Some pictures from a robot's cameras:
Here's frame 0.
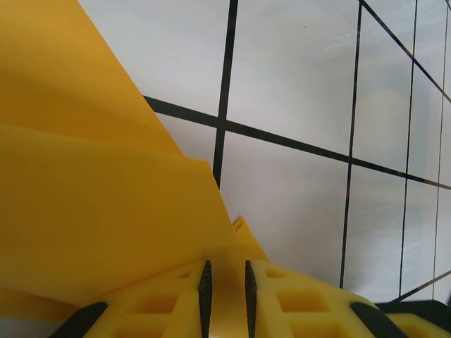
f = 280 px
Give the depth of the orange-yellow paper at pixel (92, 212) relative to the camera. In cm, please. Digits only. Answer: 6.6
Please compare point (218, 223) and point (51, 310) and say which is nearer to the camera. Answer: point (51, 310)
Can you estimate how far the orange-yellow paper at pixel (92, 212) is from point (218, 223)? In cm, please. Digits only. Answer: 4.0
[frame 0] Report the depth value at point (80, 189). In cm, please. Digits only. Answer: 6.4
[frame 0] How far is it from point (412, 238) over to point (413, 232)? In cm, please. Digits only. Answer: 0.6
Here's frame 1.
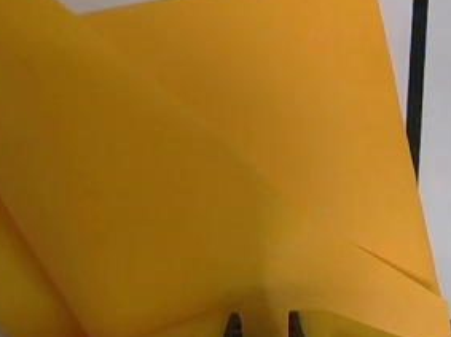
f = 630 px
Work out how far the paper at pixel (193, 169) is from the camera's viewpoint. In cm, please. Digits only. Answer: 9.3
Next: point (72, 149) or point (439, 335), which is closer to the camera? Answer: point (72, 149)
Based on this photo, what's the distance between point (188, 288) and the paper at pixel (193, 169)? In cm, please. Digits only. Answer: 1.8
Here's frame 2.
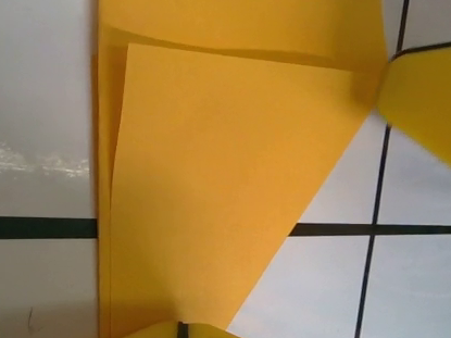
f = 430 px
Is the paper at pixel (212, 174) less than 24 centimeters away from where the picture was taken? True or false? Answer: True.
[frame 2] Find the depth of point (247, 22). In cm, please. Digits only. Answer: 10.6
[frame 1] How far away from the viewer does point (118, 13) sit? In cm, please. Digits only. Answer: 8.6
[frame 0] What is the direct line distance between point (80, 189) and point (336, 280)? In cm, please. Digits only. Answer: 14.6
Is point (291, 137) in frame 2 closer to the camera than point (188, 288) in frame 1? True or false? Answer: False.
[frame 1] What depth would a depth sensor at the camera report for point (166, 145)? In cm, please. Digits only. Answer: 9.0
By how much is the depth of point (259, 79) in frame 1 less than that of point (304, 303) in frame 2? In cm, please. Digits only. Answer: 3.5
